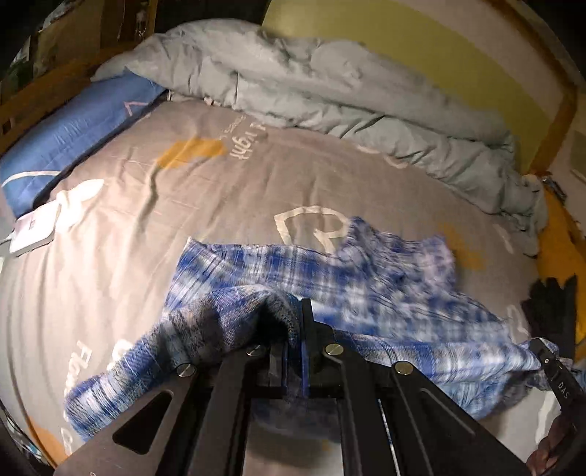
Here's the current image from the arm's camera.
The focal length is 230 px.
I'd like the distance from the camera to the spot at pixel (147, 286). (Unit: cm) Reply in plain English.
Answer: About 21.5 cm from the camera.
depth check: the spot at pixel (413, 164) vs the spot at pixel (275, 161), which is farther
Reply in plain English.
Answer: The spot at pixel (413, 164) is the farther one.
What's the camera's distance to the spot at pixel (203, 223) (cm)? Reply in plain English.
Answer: It's 29.2 cm away.
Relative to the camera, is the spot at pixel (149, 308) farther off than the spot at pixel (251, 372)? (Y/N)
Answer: Y
